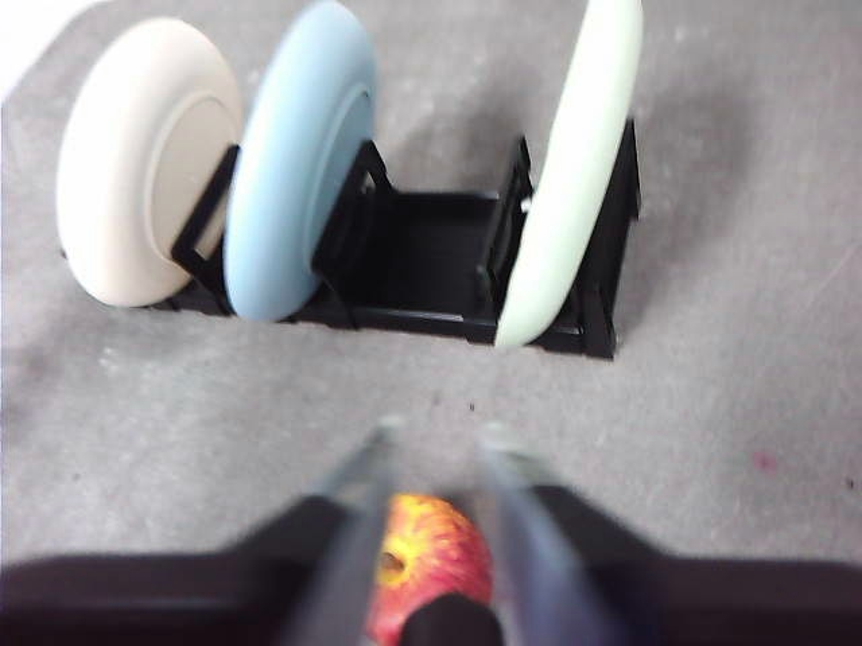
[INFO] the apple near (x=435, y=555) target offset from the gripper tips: Left: 0 cm / down: 12 cm / forward: 10 cm
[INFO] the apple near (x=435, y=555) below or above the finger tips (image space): Below
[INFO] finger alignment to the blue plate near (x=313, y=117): Left: 6 cm / up: 6 cm
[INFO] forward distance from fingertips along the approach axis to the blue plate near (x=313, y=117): 20 cm
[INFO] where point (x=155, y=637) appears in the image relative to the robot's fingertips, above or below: Below
